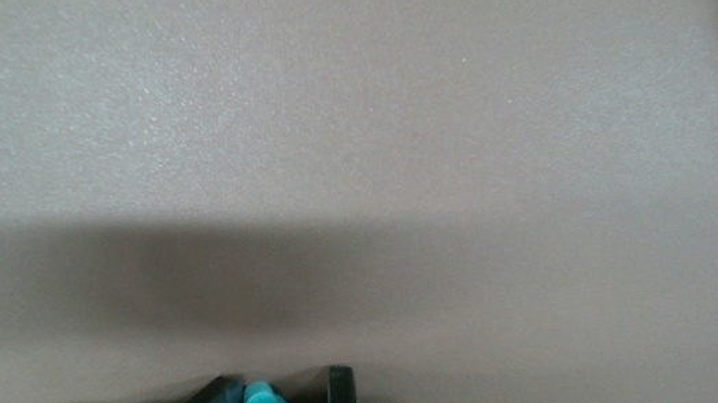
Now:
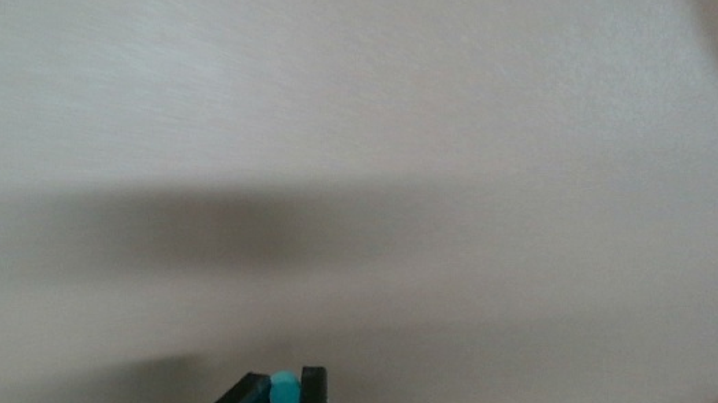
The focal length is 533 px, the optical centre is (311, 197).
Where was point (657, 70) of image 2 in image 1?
[685, 107]
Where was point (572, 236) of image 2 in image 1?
[589, 302]
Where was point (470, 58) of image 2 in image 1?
[469, 83]
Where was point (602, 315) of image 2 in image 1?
[625, 401]
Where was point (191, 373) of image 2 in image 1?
out of view
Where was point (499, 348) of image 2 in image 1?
out of view
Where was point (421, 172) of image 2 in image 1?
[408, 219]
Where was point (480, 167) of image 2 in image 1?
[479, 216]
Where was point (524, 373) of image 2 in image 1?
out of view
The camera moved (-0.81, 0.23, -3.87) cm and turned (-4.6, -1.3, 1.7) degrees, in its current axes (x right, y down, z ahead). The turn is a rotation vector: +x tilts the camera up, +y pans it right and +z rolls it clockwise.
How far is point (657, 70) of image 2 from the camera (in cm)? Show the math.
Match in image 1: (685, 107)
Lens distortion: small
With the camera's turn undone = (685, 107) rotated by (4.6, 1.3, -1.7) degrees = (707, 49)
Parallax in x = 707 - 657 = 50 px
Pixels from centre = 707 - 311 = 396 px
Depth = (focal length × move right - pixels from centre × move ahead) / parallax = (533 × (-0.81) - 396 × (-3.87)) / 50 = (-431.73 - (-1532.52)) / 50 = 1100.79 / 50 = 22.0 cm
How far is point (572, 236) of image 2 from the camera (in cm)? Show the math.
Match in image 1: (589, 302)
Lens distortion: small
With the camera's turn undone = (589, 302) rotated by (4.6, 1.3, -1.7) degrees = (604, 251)
Parallax in x = 604 - 572 = 32 px
Pixels from centre = 604 - 311 = 293 px
Depth = (focal length × move right - pixels from centre × move ahead) / parallax = (533 × (-0.81) - 293 × (-3.87)) / 32 = (-431.73 - (-1133.91)) / 32 = 702.18 / 32 = 21.9 cm
